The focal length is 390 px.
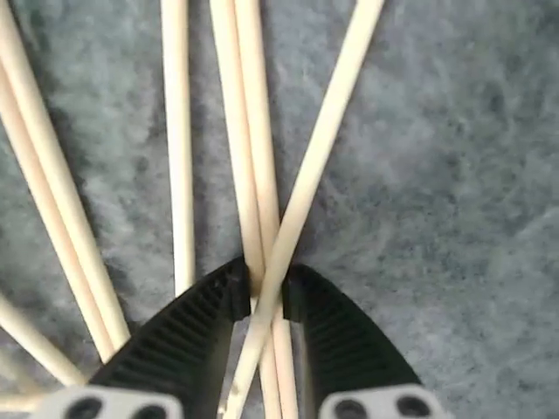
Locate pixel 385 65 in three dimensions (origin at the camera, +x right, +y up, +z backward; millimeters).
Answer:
(23, 35, -95)

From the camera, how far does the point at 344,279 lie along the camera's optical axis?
115 millimetres

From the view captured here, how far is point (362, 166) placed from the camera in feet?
0.338

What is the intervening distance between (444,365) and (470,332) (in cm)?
1.4

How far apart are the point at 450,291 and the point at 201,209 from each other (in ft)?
0.249

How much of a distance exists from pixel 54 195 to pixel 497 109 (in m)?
0.116

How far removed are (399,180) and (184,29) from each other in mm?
64

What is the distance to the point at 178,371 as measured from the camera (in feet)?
0.275

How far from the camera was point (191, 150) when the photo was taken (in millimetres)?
100

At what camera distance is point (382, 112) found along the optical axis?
0.099 metres

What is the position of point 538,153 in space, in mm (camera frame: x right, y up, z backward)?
(65, 15, -102)

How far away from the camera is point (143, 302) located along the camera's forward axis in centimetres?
11.7

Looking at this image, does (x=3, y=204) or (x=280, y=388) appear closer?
(x=3, y=204)

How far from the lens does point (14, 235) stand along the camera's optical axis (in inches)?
4.30

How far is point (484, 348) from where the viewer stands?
12.4 cm

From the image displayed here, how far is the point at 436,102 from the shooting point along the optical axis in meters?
0.098

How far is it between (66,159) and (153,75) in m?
0.032

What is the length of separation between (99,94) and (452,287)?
0.109 metres

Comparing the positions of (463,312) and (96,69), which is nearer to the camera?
(96,69)

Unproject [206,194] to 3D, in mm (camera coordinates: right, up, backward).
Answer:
(-22, 4, -105)

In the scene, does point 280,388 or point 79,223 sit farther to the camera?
point 280,388
